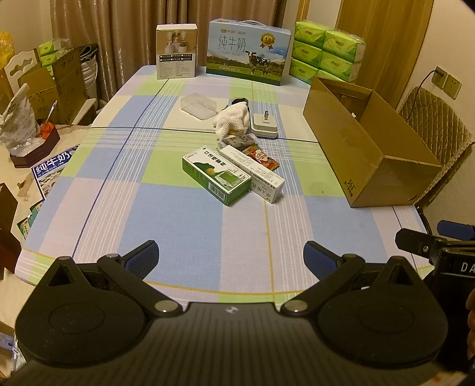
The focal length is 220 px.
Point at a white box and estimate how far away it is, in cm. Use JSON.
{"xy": [254, 174], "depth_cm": 36.5}
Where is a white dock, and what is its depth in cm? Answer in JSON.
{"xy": [265, 125], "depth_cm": 48.9}
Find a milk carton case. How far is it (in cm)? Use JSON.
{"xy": [248, 52], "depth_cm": 65.1}
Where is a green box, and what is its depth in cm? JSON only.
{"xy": [217, 175], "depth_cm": 36.2}
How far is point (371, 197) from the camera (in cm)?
36.4
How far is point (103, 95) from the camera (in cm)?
150.3
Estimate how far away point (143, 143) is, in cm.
45.0
